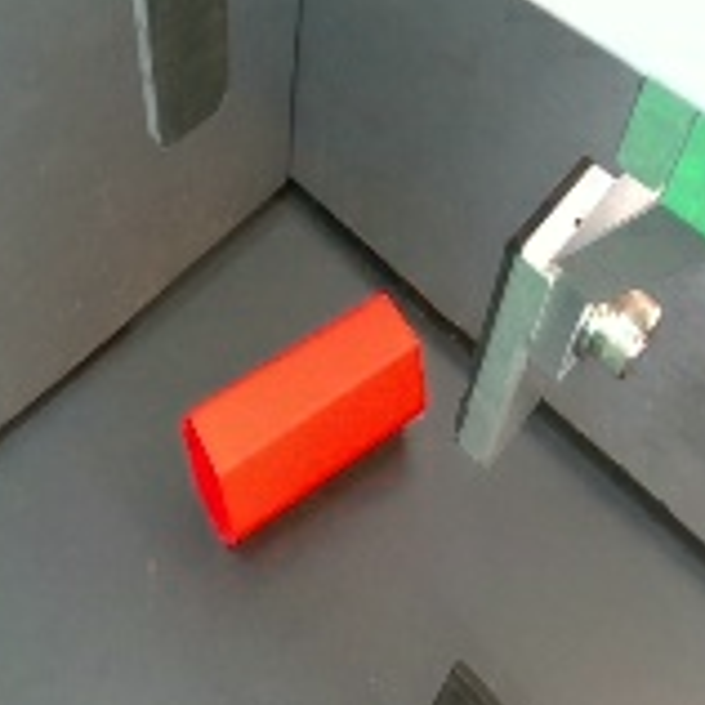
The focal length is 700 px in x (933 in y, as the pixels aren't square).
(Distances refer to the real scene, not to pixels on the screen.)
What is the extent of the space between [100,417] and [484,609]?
189 millimetres

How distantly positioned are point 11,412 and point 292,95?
206mm

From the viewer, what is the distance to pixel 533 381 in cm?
12.6

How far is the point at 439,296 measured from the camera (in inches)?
14.45

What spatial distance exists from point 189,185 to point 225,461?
0.143m

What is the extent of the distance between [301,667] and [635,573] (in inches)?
5.92

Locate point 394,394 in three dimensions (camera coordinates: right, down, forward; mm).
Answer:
(18, 14, 309)

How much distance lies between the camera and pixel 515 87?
358mm

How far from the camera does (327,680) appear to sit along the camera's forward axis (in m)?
0.279

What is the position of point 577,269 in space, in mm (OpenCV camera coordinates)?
(33, -9, 109)

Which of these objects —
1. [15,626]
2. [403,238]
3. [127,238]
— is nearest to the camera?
[15,626]

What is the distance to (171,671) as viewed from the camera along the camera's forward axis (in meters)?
0.274

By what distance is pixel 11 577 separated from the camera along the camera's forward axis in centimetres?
28.4

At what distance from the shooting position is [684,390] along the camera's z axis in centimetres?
32.1

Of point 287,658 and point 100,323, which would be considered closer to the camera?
point 287,658

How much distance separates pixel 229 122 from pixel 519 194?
0.509ft

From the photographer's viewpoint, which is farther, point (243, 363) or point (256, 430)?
point (243, 363)

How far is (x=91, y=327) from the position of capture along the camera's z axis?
0.336 meters

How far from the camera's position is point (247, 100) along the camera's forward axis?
0.388 meters

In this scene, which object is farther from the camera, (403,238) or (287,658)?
(403,238)

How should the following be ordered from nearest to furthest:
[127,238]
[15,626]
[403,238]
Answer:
[15,626]
[127,238]
[403,238]

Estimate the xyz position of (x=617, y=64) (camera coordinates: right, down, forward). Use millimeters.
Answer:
(122, -100, 341)

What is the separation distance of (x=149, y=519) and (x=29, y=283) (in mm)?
103
